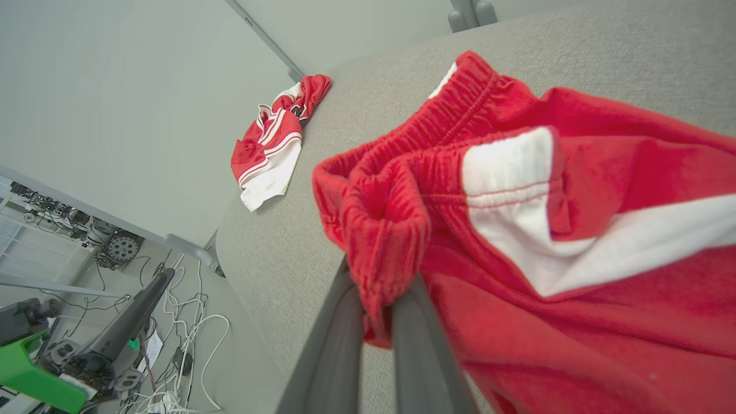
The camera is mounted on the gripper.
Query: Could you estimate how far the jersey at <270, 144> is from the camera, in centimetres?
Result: 45.7
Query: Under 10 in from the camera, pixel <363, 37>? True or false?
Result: False
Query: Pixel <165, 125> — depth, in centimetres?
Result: 102.1
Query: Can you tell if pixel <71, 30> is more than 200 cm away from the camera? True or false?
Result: False
